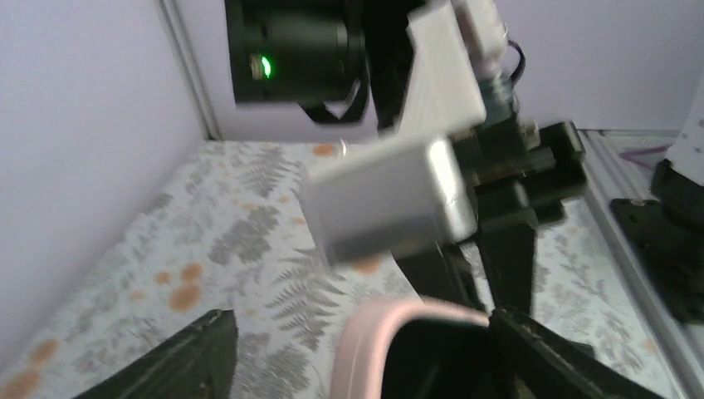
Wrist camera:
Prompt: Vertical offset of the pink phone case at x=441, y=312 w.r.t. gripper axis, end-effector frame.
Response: up by 11 mm

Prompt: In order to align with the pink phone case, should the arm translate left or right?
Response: right

